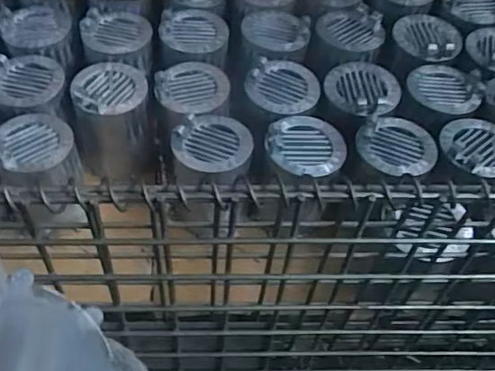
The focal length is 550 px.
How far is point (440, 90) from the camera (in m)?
0.639
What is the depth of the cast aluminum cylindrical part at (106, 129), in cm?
66.9
